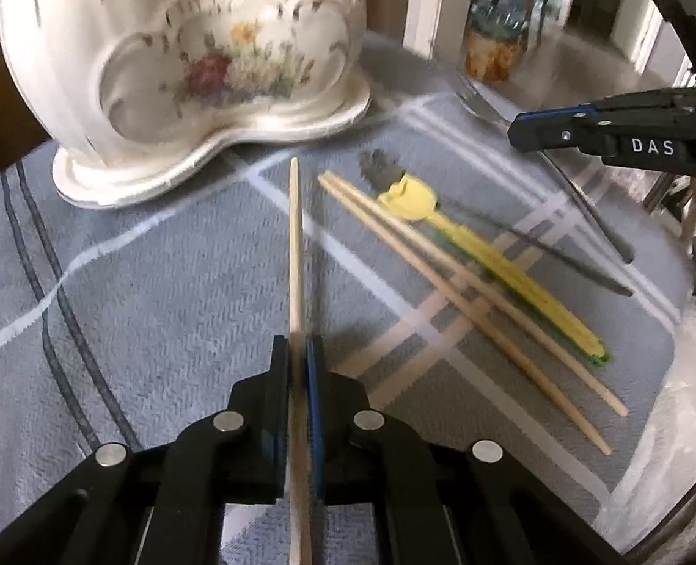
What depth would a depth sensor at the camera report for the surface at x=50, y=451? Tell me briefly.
The surface at x=50, y=451 sits about 98 millimeters away.
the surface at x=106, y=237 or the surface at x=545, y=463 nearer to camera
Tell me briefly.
The surface at x=545, y=463 is nearer.
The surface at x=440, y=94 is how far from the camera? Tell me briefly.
Close to 251 millimeters.
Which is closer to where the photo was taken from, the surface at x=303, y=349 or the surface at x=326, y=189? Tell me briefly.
The surface at x=303, y=349, I think.
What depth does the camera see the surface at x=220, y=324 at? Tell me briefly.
Around 139 millimeters.
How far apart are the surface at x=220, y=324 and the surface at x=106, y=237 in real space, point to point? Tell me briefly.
It's about 78 millimeters.
